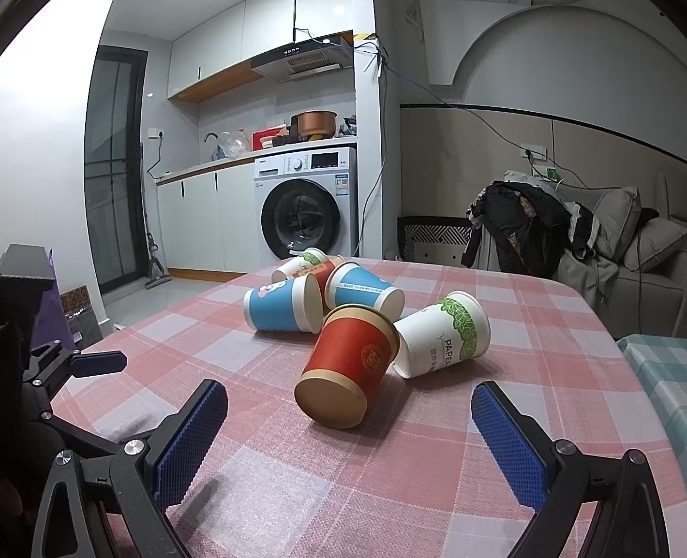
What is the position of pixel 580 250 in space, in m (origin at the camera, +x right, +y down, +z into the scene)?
(1.020, -0.149, 0.979)

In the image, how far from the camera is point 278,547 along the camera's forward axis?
0.356ft

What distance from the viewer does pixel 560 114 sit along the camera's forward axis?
1.374 metres

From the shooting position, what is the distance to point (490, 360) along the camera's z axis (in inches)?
10.97

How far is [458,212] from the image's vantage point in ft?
6.064

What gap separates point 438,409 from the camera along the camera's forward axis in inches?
8.57

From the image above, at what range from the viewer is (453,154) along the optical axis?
5.760 feet

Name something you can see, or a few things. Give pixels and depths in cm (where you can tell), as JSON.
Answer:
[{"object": "blue cup", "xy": [283, 304], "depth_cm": 33.3}, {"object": "teal cloth", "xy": [675, 389]}]

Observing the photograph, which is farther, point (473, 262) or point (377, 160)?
point (473, 262)

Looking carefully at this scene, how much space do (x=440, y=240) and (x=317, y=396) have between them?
1893 millimetres

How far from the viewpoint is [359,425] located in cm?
20.8

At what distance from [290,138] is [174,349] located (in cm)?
177.5

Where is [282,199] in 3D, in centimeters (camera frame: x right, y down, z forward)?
(-34.7, -45.5, 162.5)

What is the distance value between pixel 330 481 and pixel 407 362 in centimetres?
12.7

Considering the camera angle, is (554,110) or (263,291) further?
(554,110)

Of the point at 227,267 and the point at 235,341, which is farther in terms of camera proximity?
the point at 227,267

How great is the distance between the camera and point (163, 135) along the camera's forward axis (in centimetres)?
205.1

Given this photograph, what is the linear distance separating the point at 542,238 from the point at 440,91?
1.320 metres
